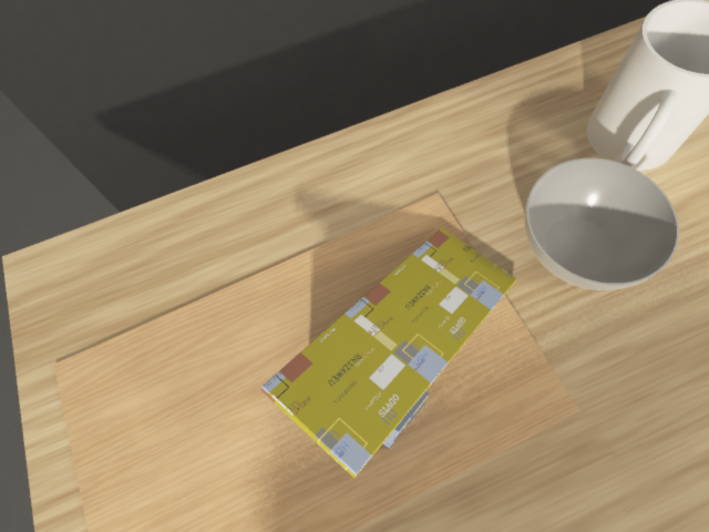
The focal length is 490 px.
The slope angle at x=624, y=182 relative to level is 74°.
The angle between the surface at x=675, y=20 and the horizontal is 90°.
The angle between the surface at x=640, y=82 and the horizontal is 90°.
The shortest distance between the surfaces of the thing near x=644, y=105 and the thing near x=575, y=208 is 7 millimeters.
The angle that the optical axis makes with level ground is 66°.
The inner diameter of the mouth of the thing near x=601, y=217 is 109 millimeters.
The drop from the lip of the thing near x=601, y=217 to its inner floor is 49 millimeters.
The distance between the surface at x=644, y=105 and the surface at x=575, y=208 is 95 millimeters.
